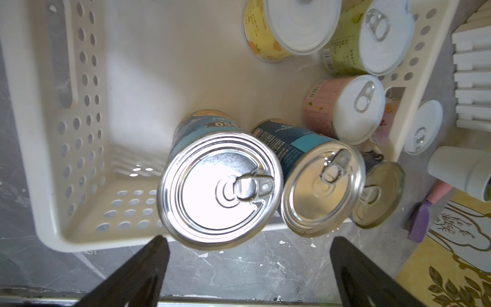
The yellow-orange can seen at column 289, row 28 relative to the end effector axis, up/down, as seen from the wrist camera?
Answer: Up 10.9 centimeters
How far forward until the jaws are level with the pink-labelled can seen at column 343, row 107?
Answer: 13.0 centimeters
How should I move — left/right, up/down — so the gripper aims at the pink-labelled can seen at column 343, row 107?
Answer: Right 10.9 centimeters, then up 4.0 centimeters
